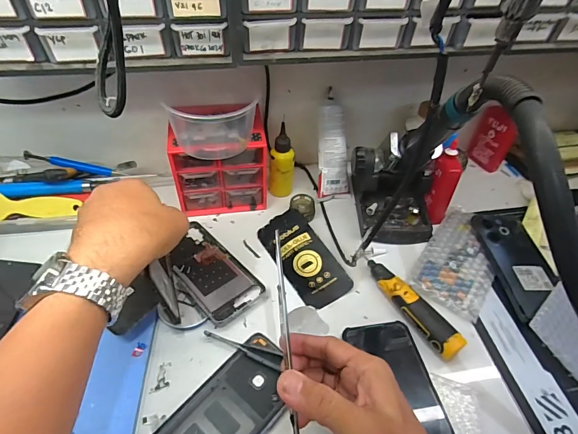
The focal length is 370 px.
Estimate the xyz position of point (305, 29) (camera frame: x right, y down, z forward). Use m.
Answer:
(0.016, -0.182, 0.359)

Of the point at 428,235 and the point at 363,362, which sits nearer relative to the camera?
the point at 363,362

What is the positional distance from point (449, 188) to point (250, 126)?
0.942ft

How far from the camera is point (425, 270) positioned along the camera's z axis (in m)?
0.483

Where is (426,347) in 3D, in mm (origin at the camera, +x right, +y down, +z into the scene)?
(157, 148, 420)

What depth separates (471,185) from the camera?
0.670m

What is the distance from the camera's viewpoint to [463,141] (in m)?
0.681

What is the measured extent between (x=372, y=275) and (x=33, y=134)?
0.505 meters

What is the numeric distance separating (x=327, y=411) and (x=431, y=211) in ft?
1.250

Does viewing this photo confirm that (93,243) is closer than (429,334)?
Yes

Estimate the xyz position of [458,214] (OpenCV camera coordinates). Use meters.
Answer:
(0.258, -0.003, 0.561)

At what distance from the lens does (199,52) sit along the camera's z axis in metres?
0.357

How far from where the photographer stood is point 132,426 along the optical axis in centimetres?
35.1

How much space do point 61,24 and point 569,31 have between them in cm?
52.5

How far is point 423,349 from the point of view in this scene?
0.421 meters

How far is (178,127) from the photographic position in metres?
0.440

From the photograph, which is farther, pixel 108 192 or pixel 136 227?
pixel 108 192

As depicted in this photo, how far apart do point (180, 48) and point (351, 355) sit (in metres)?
0.318

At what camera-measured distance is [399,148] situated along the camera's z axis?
46.3 cm

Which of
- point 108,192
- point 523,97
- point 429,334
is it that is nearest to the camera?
point 523,97

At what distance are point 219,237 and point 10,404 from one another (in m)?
0.319

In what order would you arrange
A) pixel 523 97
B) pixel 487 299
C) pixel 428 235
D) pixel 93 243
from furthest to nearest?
1. pixel 428 235
2. pixel 487 299
3. pixel 93 243
4. pixel 523 97

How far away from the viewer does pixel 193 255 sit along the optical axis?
485 mm
